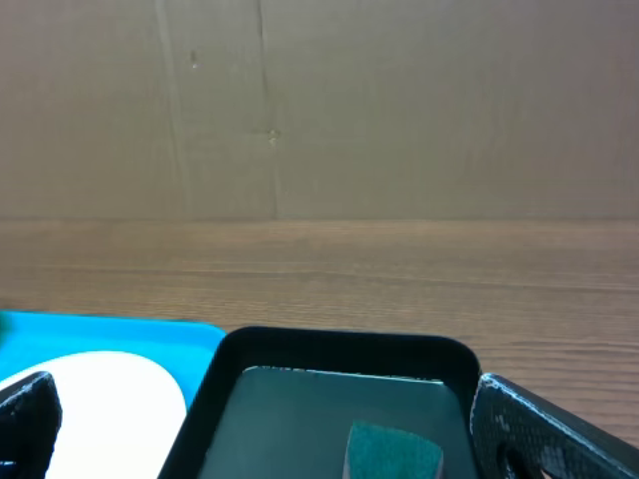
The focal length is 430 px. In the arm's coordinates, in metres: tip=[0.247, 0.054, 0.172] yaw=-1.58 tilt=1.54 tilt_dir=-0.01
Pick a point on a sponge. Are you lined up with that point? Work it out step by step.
Sponge: at (388, 454)
Going straight down, the gripper lands: below the picture
Offset right in the picture ≈ 0.056 m
Offset up in the picture ≈ 0.100 m
Picture right, in the arm's axes = (cos(yaw), sin(yaw)) = (cos(-1.58), sin(-1.58)) = (-0.009, -1.000)
Picture up, in the arm's axes = (-sin(yaw), cos(yaw)) = (1.000, -0.009)
Move = offset right × picture right + offset up × picture up = 0.056 × (-0.009, -1.000) + 0.100 × (1.000, -0.009) = (0.099, -0.057) m
New position = tip + move = (0.247, 0.054) + (0.099, -0.057) = (0.346, -0.003) m
Length of the move = √(0.099² + (-0.057)²) = 0.114 m
Lined up (within 0.02 m)? 0.114 ≥ 0.02, so no
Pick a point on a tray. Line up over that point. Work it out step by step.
Tray: at (35, 337)
Going straight down, the gripper lands: below the picture
Offset right in the picture ≈ -0.255 m
Offset up in the picture ≈ 0.278 m
Picture right, in the arm's axes = (cos(yaw), sin(yaw)) = (cos(-1.58), sin(-1.58)) = (-0.009, -1.000)
Picture up, in the arm's axes = (-sin(yaw), cos(yaw)) = (1.000, -0.009)
Move = offset right × picture right + offset up × picture up = -0.255 × (-0.009, -1.000) + 0.278 × (1.000, -0.009) = (0.280, 0.252) m
New position = tip + move = (0.247, 0.054) + (0.280, 0.252) = (0.527, 0.306) m
Length of the move = √(0.280² + 0.252²) = 0.377 m
Lined up already (within 0.02 m)? 0.377 ≥ 0.02, so no
